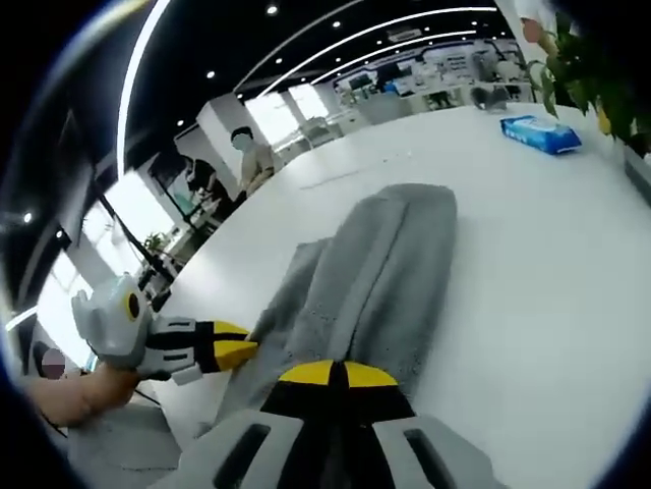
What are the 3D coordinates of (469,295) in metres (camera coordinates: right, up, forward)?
(0.102, -0.029, 0.137)

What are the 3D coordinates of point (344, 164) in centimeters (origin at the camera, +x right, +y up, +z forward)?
(2.3, 20.9, 45.0)

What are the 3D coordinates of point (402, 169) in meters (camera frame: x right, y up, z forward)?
(0.116, 0.149, 0.329)

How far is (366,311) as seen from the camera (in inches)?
4.89

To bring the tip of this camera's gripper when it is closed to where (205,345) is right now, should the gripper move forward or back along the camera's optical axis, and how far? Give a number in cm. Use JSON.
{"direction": "forward", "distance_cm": 3.1}

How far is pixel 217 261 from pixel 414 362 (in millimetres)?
351

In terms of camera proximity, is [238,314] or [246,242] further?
[246,242]

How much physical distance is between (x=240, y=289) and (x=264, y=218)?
181 millimetres

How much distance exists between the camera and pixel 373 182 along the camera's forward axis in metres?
0.33

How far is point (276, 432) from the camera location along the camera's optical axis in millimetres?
45

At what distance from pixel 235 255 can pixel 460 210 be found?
33.3 centimetres

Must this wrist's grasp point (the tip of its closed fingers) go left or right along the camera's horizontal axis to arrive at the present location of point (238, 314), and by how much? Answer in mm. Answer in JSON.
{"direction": "left", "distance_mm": 120}

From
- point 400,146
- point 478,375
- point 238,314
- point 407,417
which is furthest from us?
point 400,146

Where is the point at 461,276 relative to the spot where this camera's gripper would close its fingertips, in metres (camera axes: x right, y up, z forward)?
(0.092, 0.040, 0.024)

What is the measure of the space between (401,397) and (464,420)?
63mm

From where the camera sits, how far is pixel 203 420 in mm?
130

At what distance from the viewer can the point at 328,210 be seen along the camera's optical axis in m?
0.31

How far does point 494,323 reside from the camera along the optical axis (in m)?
0.11

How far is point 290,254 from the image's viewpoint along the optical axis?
267 millimetres

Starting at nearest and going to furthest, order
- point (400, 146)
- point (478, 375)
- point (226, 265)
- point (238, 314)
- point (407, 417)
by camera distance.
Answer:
point (407, 417) → point (478, 375) → point (238, 314) → point (226, 265) → point (400, 146)

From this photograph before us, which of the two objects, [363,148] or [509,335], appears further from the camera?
[363,148]

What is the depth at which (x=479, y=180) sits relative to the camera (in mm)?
232

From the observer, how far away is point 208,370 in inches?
5.82

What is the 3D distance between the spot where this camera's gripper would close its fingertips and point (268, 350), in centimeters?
7.9

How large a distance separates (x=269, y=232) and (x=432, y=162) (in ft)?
0.99

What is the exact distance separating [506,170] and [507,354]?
276 mm

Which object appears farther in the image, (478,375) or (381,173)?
(381,173)
